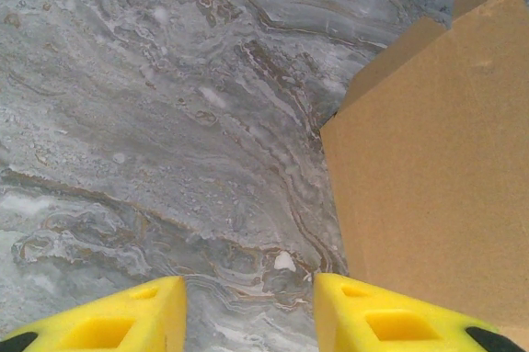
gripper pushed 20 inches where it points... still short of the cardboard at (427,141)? No.
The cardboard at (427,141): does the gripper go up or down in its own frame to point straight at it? Down.
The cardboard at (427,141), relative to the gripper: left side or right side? Right.
